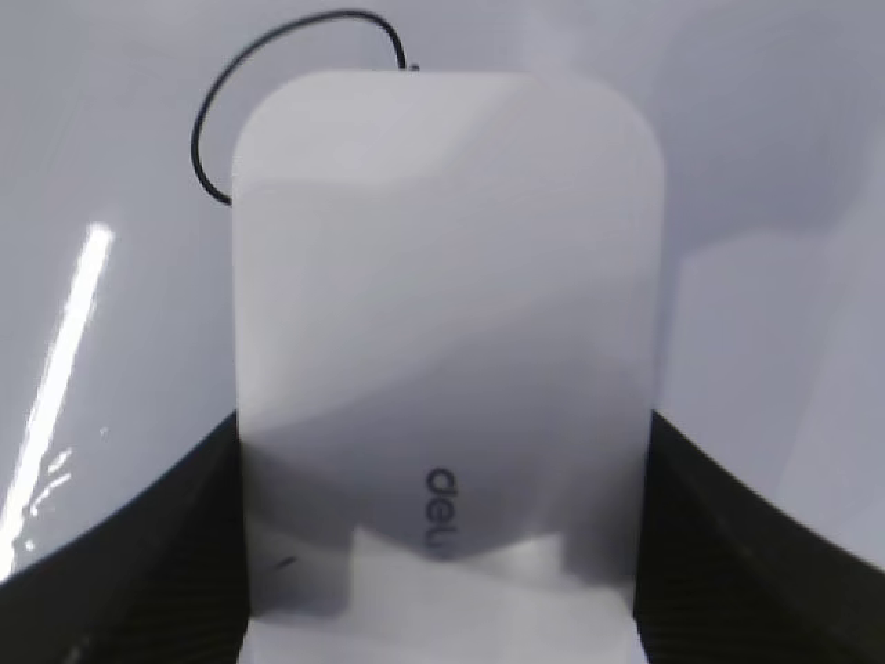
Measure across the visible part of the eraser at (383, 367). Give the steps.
Physical size ≈ 6.3 cm
Endpoints: (237, 367), (654, 367)
Size in the image = 654 - 237 = 417 px
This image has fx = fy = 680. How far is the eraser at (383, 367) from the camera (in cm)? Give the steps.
Depth = focal length · physical size / size in the image = 680 · 6.3 / 417 = 10.3 cm
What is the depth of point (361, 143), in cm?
9.8
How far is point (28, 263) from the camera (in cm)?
20.8
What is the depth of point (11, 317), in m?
0.210
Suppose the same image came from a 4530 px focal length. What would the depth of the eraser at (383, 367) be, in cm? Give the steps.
Depth = focal length · physical size / size in the image = 4530 · 6.3 / 417 = 68.4 cm
